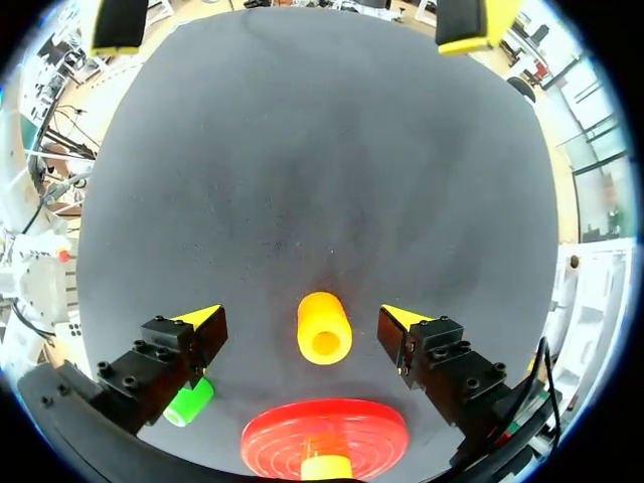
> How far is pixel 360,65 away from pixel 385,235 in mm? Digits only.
166
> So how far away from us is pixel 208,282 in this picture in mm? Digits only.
146
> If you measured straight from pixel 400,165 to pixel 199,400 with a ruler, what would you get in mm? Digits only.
249
